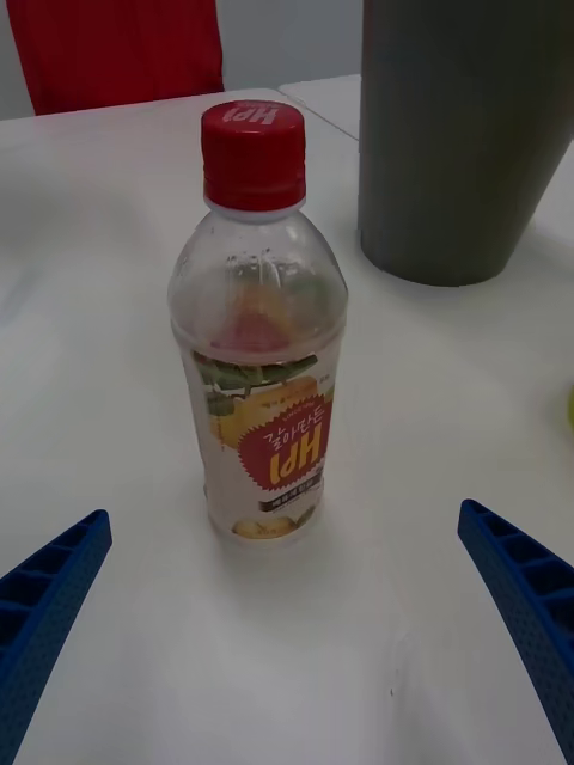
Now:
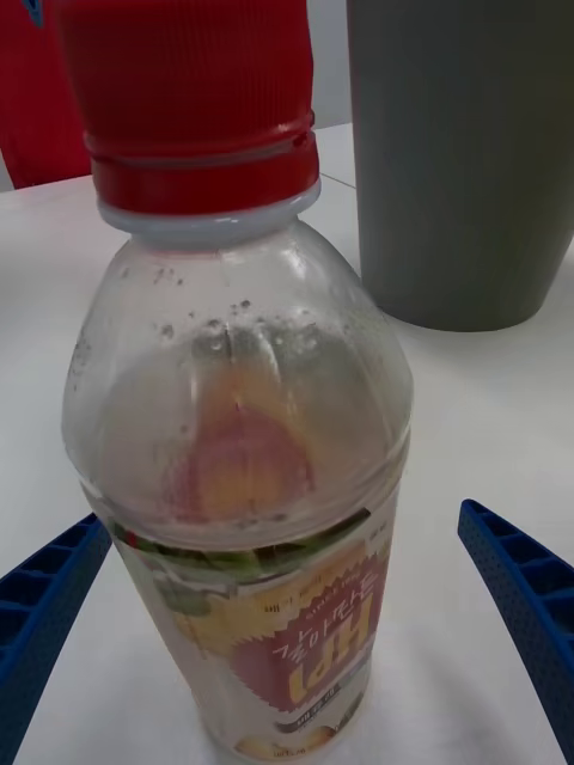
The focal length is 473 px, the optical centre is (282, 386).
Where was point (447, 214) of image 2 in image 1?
[427, 186]
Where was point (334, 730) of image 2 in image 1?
[294, 524]
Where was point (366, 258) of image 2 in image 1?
[361, 216]
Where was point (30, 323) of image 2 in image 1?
[72, 246]
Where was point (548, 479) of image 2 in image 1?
[472, 400]
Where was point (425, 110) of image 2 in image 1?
[415, 100]
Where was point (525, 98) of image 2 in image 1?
[493, 100]
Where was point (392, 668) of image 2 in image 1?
[338, 504]
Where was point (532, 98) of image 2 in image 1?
[498, 100]
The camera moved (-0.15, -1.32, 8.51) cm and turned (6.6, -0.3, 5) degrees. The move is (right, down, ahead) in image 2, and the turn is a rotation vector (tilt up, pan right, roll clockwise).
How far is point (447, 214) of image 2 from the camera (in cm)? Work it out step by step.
Match in image 1: (427, 186)
Lens distortion: small
With the camera's turn undone = (427, 186) rotated by (-6.6, 0.3, -5) degrees = (409, 236)
Shift in x = 409 - 447 = -38 px
Pixels from centre = 409 - 282 = 127 px
Depth = (focal length * move right - pixels from centre * move ahead) / shift = (473 * (-0.15) - 127 * 8.51) / (-38) = (-70.95 - 1080.77) / (-38) = -1151.72 / (-38) = 30.3 cm
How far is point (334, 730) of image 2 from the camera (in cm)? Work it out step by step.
Match in image 1: (294, 524)
Lens distortion: too large to triangulate
Estimated depth ~ 15.2 cm
